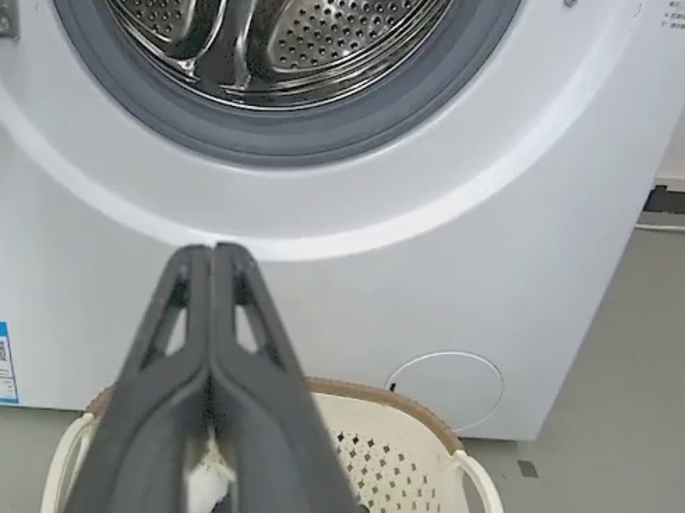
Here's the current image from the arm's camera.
Check whether the distance from the camera to point 378,503 exceeds 0.77 metres. Answer yes or no. no
Point 113,159 or point 546,258: which one is nearer the camera? point 113,159
Where along the depth axis is point 384,487, counting from the camera? In metres, please. Number only. 0.600
